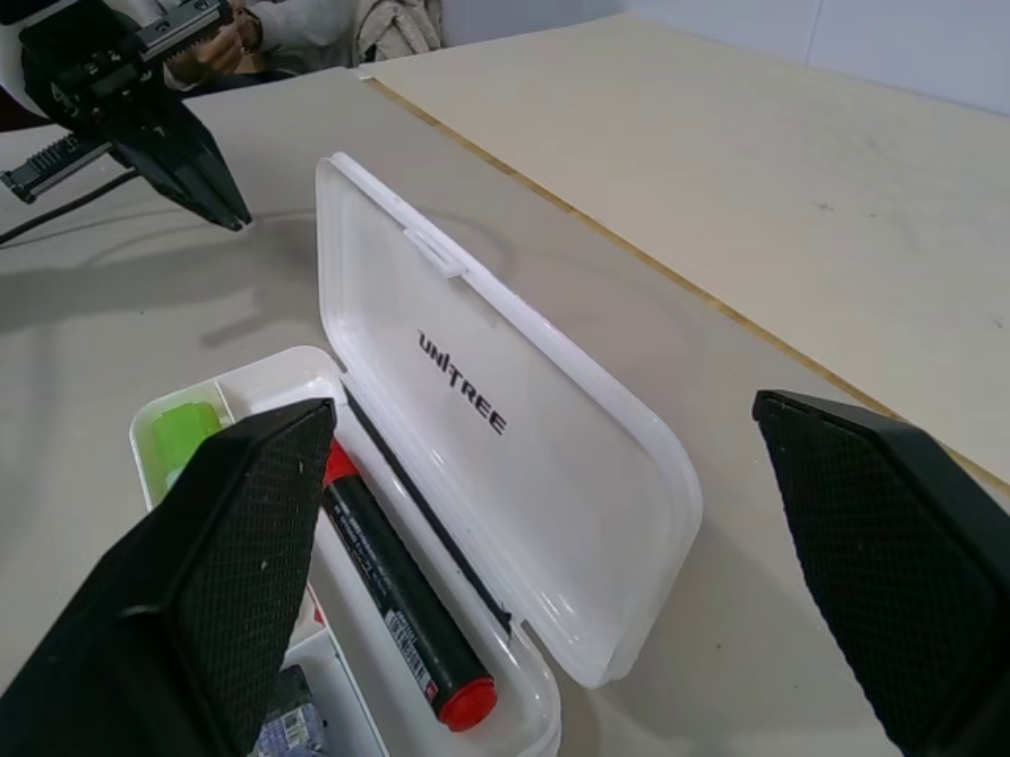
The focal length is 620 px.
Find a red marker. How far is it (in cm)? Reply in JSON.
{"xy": [453, 682], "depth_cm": 17.0}
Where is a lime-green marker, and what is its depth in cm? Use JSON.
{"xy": [180, 429], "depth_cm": 25.0}
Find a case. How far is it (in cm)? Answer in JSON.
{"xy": [556, 527], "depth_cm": 17.7}
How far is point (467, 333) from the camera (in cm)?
18.7
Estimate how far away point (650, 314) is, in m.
0.34
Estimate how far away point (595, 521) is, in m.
0.16
